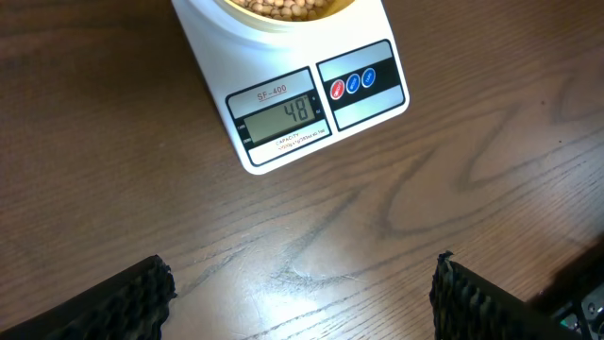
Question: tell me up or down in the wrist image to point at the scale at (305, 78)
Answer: up

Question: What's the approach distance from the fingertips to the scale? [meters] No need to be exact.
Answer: ~0.17 metres

